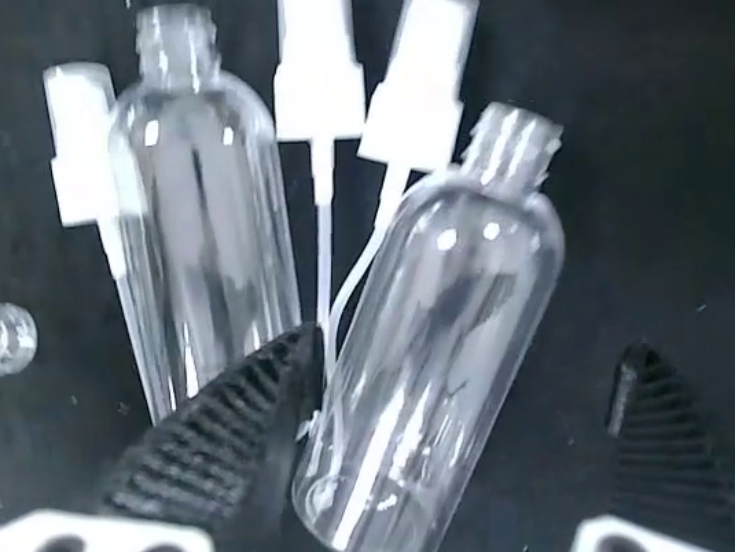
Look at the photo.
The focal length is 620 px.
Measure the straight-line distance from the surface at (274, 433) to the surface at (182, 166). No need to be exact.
9 centimeters
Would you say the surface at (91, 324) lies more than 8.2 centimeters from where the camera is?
yes
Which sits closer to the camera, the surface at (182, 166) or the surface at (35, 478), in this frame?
the surface at (182, 166)
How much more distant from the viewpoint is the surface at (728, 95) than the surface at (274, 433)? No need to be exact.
4 centimeters
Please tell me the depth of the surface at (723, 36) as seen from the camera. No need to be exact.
14 centimeters
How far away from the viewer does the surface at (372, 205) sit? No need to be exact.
17 centimeters
